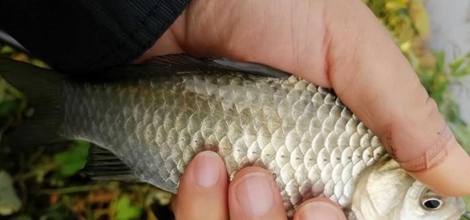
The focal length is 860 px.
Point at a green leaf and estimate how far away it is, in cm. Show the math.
Location: (72, 159)
Endpoints: (56, 175), (88, 143)
Apparent size = sqrt((88 - 56)^2 + (175 - 143)^2) = 45 px
Real size: about 2.4 cm
Depth = focal length * real size / apparent size = 860 * 2.4 / 45 = 45.9 cm
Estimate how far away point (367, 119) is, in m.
0.333
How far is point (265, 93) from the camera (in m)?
0.338
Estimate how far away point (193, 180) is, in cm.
34.1
